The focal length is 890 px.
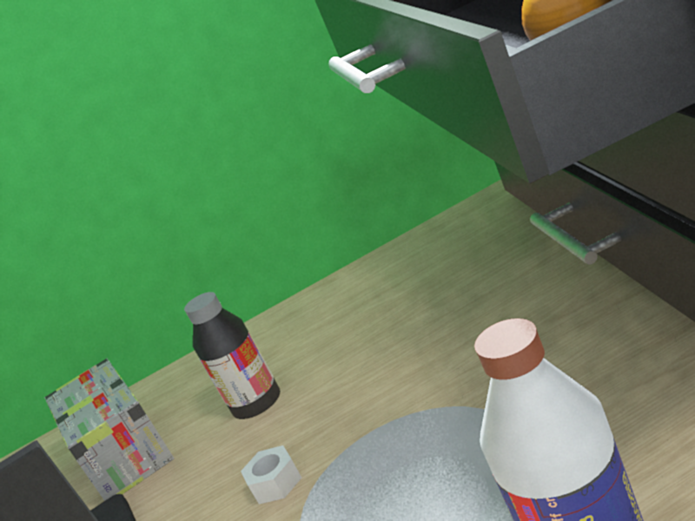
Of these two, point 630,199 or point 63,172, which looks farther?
point 63,172

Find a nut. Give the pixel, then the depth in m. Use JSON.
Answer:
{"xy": [271, 474], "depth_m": 0.680}

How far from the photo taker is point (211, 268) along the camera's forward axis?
1.07m

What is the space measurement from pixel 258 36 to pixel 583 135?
0.62 m

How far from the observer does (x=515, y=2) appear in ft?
2.62

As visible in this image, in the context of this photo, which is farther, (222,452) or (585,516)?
(222,452)

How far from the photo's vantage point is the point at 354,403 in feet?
2.48

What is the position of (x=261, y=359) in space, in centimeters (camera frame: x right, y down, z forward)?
(-7.7, 9.0, 80.3)

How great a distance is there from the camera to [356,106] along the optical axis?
106.6 cm

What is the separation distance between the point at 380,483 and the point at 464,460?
6.4cm

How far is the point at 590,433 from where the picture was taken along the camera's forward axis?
1.366ft

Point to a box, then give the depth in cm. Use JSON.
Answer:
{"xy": [108, 430], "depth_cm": 76.1}

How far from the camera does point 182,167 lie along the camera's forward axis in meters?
1.02

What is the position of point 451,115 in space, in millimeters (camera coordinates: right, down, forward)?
(64, -90, 551)

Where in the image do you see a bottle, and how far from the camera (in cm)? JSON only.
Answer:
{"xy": [231, 358], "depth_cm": 77.7}

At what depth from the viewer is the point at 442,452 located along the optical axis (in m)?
0.65

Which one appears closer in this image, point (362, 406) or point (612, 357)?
point (612, 357)

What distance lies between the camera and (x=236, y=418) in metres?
0.81

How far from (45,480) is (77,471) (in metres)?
0.38

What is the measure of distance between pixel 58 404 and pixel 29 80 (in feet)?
1.15
